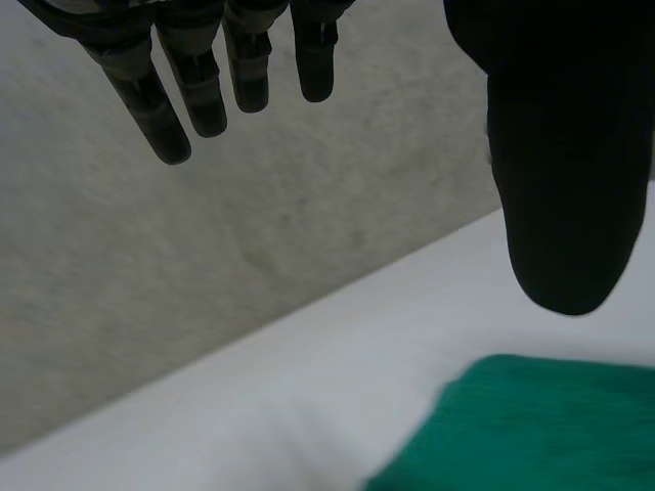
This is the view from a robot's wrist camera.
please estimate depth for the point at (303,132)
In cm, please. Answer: roughly 67.7 centimetres
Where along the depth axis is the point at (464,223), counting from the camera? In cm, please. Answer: roughly 82.1 centimetres
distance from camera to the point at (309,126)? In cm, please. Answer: roughly 68.2 centimetres
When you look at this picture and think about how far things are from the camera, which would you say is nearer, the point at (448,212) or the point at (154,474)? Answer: the point at (154,474)
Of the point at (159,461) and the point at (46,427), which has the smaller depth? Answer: the point at (159,461)
